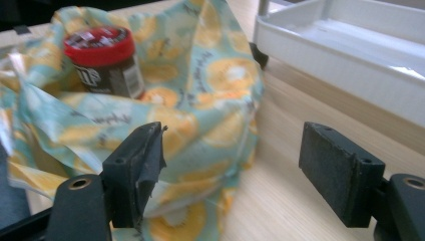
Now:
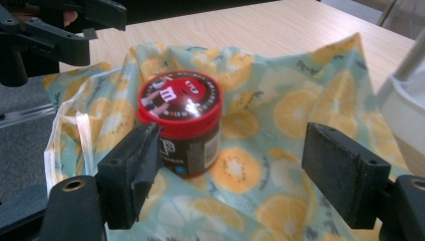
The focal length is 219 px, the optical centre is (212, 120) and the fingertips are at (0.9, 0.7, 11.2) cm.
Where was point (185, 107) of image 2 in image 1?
[100, 40]
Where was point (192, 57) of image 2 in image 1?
[106, 14]
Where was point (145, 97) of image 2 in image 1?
[69, 40]
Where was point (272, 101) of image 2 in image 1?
[179, 46]
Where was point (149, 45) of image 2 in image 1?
[71, 9]
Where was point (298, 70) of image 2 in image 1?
[186, 13]
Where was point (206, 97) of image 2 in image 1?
[117, 35]
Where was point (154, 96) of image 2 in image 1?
[76, 38]
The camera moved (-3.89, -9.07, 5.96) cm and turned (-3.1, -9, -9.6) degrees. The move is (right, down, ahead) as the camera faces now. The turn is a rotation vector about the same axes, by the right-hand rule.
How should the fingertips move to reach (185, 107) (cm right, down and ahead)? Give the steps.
Match in image 1: (100, 40)
Lens distortion: small
Corrected for the turn = (100, 40) rotated by (3.1, 9, 9.6) degrees = (153, 17)
Disparity in y = 17 − 107 = -90 px
Pixels from centre = 17 − 120 = -103 px
Depth = (focal length × move down − pixels from centre × move ahead) ÷ disparity = (219 × (-9.07) − (-103) × 5.96) ÷ (-90) = (-1986.33 − (-613.88)) ÷ (-90) = -1372.45 ÷ (-90) = 15.2 cm
Right of the camera = (x − centre x) × depth ÷ focal length = (185 − 212) × 15.2 ÷ 219 = -1.9 cm
Down from the camera = (y − centre y) × depth ÷ focal length = (107 − 120) × 15.2 ÷ 219 = -0.9 cm
From the fingertips = (right, down, depth) − fingertips = (-1.9, -0.9, 15.2) − (0.9, 0.7, 11.2) = (-2.8, -1.6, 4.0) cm
Would the fingertips close on that exact spot? no
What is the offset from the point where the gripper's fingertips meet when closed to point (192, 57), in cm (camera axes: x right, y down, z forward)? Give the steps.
Match in image 1: (106, 14)
Lens distortion: small
Corrected for the turn = (106, 14) rotated by (3.1, 9, 9.6) degrees = (162, -8)
Disparity in y = -8 − 57 = -65 px
Pixels from centre = -8 − 120 = -128 px
Depth = (focal length × move down − pixels from centre × move ahead) ÷ disparity = (219 × (-9.07) − (-128) × 5.96) ÷ (-65) = (-1986.33 − (-762.88)) ÷ (-65) = -1223.45 ÷ (-65) = 18.8 cm
Right of the camera = (x − centre x) × depth ÷ focal length = (192 − 212) × 18.8 ÷ 219 = -1.7 cm
Down from the camera = (y − centre y) × depth ÷ focal length = (57 − 120) × 18.8 ÷ 219 = -5.4 cm
From the fingertips = (right, down, depth) − fingertips = (-1.7, -5.4, 18.8) − (0.9, 0.7, 11.2) = (-2.6, -6.1, 7.6) cm
Would the fingertips close on that exact spot? no
